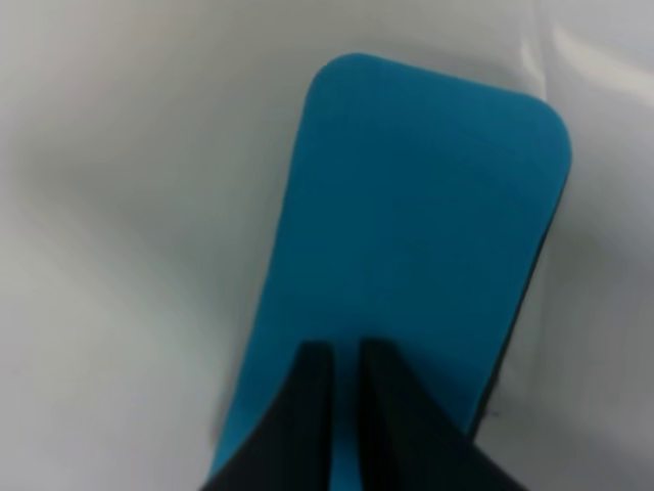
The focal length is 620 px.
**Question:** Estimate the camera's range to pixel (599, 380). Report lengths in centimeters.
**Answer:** 10.5

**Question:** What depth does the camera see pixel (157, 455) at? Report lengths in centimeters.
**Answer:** 12.2

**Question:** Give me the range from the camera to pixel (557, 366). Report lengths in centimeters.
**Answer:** 11.0

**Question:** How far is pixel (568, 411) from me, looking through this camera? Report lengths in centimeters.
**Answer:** 10.9

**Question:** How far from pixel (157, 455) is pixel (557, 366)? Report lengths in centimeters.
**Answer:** 7.7

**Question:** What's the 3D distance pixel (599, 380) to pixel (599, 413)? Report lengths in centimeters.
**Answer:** 1.0

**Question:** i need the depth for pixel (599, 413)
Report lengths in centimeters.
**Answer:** 9.7

